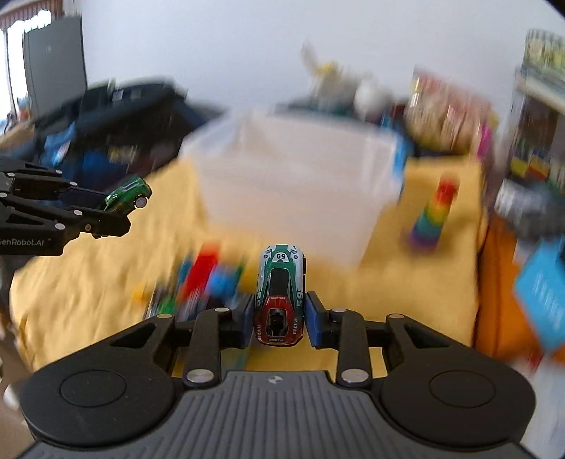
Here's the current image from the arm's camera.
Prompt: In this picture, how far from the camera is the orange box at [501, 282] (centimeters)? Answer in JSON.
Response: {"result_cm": 25.1}

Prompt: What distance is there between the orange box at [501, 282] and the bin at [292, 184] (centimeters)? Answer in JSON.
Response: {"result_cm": 29.9}

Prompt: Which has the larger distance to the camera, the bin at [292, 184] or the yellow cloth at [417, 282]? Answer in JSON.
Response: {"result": "yellow cloth"}

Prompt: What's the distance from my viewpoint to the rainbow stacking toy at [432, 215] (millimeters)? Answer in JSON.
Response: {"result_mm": 322}

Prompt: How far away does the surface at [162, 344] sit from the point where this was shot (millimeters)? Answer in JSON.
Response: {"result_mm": 70}

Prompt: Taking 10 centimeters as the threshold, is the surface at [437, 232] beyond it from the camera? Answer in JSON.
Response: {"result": true}

